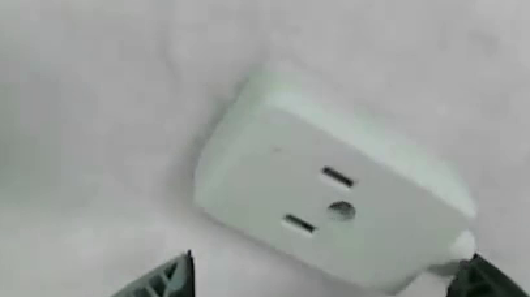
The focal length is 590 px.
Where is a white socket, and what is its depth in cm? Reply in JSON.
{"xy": [333, 197], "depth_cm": 12.0}
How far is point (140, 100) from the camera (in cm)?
12.0
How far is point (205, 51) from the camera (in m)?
0.115
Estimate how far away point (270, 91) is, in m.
0.111
